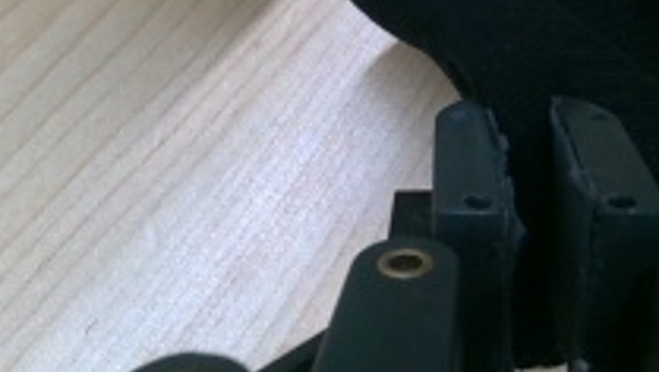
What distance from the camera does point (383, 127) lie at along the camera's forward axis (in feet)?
0.58

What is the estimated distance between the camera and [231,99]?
0.18 metres

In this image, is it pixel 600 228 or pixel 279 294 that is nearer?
pixel 600 228

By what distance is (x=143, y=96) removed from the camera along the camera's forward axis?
0.608ft

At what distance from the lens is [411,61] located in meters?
0.18

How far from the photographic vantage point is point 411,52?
0.18m

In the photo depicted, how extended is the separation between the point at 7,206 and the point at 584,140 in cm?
15.1

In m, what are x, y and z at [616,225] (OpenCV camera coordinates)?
(0.031, 0.004, 0.070)

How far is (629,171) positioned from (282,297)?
0.11m

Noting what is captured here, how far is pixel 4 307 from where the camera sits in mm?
184

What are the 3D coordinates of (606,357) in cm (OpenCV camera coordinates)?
(3.3, 2.0, 7.8)

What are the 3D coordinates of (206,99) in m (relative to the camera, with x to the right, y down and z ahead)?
(-0.031, -0.023, 0.183)

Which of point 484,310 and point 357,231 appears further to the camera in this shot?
point 357,231

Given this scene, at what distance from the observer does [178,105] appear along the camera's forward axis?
0.18 meters

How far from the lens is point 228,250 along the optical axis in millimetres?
179

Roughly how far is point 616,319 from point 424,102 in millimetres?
107

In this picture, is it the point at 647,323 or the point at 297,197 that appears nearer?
the point at 647,323

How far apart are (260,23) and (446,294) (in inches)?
5.17

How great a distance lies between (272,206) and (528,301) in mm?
96

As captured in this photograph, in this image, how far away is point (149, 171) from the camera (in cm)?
18.3

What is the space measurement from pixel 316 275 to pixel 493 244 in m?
0.10
